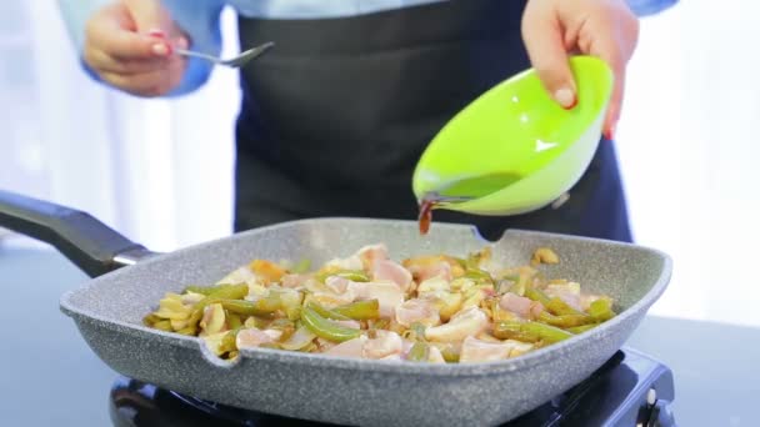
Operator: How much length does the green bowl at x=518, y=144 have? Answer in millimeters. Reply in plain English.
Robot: The actual length of the green bowl at x=518, y=144 is close to 127 mm.
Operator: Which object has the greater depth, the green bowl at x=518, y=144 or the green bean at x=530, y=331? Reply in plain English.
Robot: Depth comparison of the green bowl at x=518, y=144 and the green bean at x=530, y=331: the farther is the green bowl.
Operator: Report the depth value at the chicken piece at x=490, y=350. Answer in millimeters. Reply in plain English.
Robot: The distance from the camera to the chicken piece at x=490, y=350 comes out to 659 mm.
